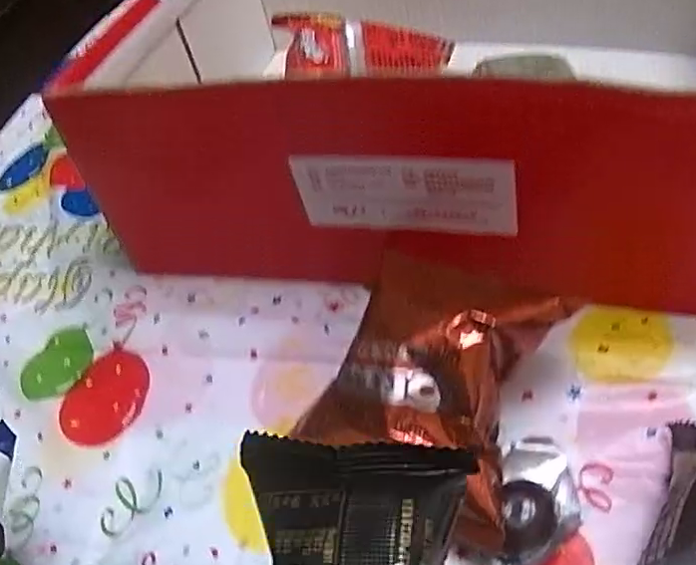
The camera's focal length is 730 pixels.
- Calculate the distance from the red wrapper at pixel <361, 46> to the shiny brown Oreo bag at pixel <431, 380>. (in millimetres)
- Approx. 208 millimetres
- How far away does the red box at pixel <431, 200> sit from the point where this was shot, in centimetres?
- Approx. 26.6 centimetres
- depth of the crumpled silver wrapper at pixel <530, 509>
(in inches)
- Approx. 8.8 inches
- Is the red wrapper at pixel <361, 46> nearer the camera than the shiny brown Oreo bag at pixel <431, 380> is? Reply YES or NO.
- NO
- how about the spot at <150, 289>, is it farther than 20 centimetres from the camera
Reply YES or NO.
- YES
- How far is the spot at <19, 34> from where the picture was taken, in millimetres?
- Approx. 2621 millimetres
